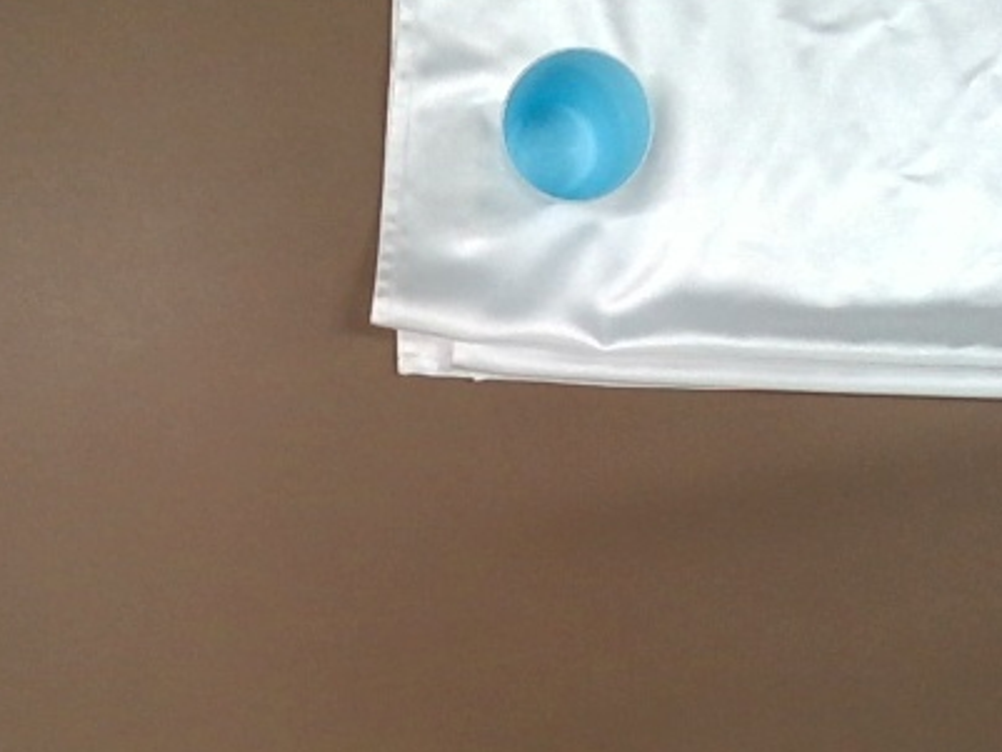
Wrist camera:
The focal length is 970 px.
For the blue cup, the width is 0.081 metres.
